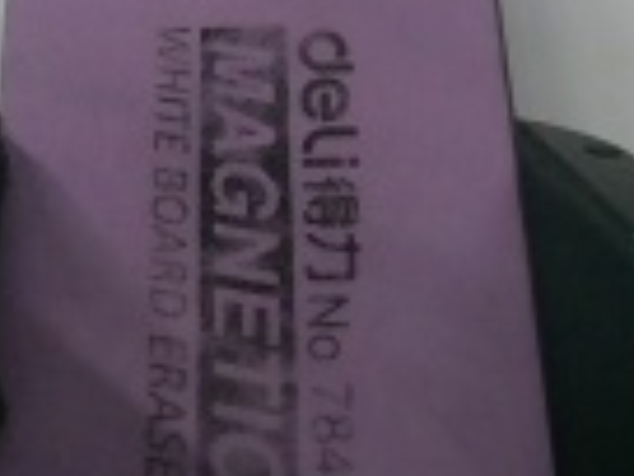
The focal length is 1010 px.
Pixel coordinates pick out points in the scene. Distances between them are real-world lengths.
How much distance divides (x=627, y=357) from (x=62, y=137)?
48 mm

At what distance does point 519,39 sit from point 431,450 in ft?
0.230

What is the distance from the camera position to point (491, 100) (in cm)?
8.9

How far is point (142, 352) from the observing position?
0.083 meters

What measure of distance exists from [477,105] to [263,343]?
0.090ft

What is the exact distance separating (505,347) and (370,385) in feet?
0.036

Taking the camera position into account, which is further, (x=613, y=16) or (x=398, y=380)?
(x=613, y=16)

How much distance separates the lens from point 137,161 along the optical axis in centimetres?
8.7

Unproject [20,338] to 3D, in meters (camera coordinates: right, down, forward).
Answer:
(-0.025, 0.008, 0.083)

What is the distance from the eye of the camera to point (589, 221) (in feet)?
0.268

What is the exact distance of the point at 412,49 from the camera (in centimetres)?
9.0

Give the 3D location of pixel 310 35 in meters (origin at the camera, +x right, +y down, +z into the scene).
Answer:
(-0.001, -0.018, 0.090)

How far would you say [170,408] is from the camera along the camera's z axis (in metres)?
0.082

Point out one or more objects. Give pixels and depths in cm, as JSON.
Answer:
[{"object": "eraser", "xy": [258, 263], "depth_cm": 8.5}]

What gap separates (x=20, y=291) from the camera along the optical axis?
84 millimetres

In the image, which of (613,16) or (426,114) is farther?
(613,16)

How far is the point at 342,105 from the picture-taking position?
3.48 inches
